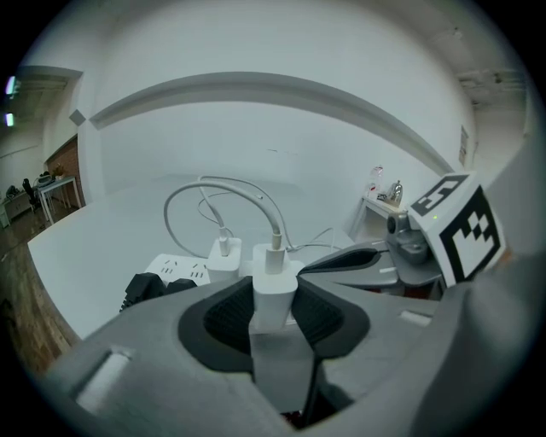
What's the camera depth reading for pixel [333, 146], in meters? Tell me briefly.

Pixel [333, 146] lies at roughly 0.881 m from the camera.

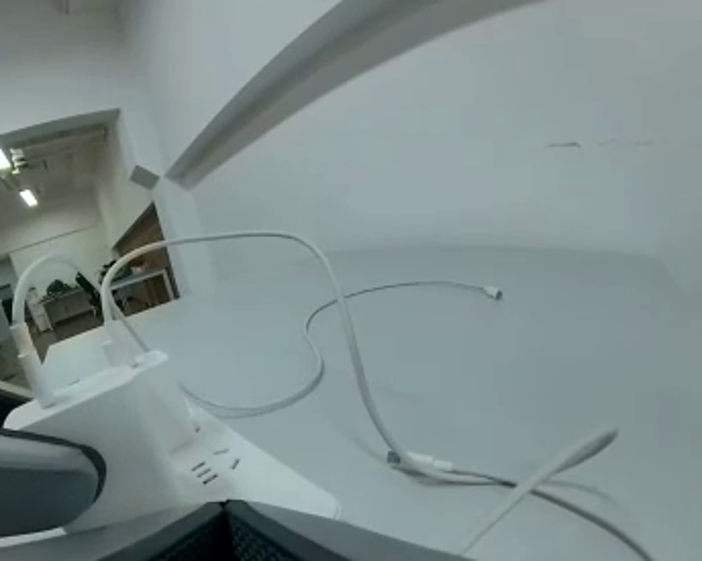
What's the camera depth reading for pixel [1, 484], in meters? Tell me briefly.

Pixel [1, 484] lies at roughly 0.031 m from the camera.

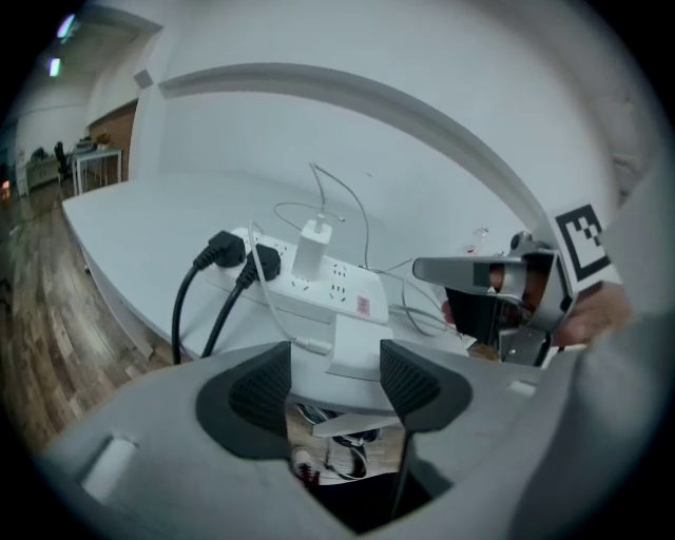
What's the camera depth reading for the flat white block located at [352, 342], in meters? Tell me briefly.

The flat white block located at [352, 342] lies at roughly 0.141 m from the camera.

